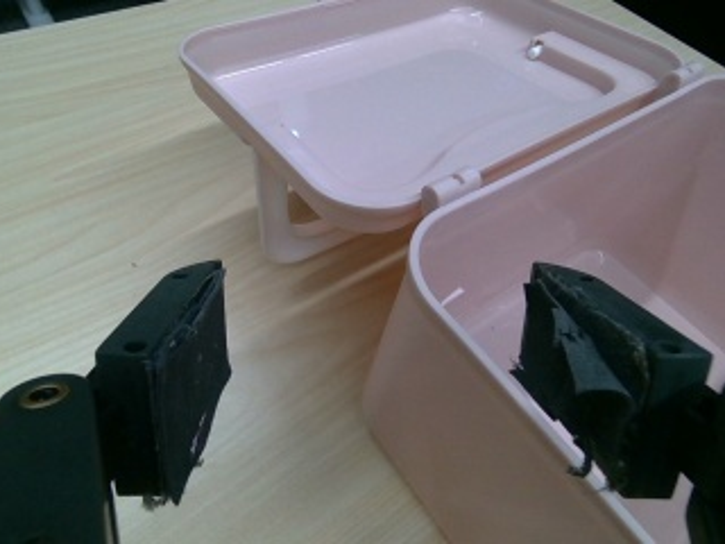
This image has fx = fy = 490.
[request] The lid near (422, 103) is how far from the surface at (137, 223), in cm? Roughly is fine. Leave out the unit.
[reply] 18
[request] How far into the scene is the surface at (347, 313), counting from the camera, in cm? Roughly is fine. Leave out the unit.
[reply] 28
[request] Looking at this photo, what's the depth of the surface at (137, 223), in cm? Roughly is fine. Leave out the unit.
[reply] 29
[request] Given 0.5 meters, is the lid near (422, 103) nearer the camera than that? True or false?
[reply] true
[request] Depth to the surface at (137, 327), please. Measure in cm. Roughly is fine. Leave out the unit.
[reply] 7
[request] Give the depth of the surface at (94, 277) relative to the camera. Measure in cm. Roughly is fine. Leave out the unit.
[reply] 26
